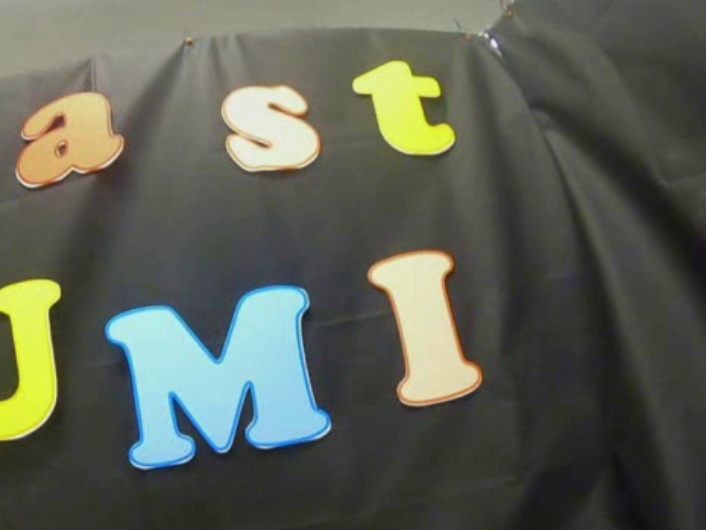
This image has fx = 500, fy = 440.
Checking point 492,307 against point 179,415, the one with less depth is point 179,415.
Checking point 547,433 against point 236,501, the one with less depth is point 236,501.
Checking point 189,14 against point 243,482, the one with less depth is point 243,482.
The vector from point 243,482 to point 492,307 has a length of fifty-eight centimetres.
